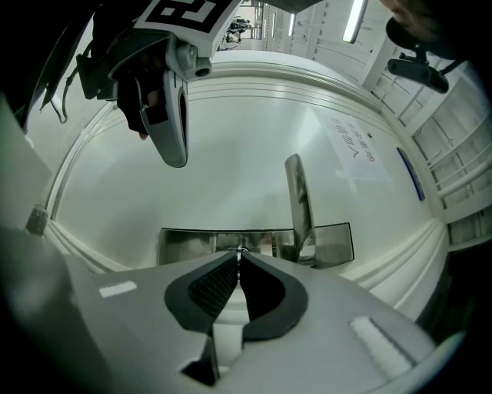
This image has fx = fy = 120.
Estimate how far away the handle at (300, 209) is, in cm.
13.3
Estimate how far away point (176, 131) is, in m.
0.093
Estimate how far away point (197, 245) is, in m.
0.159
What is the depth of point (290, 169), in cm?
14.3
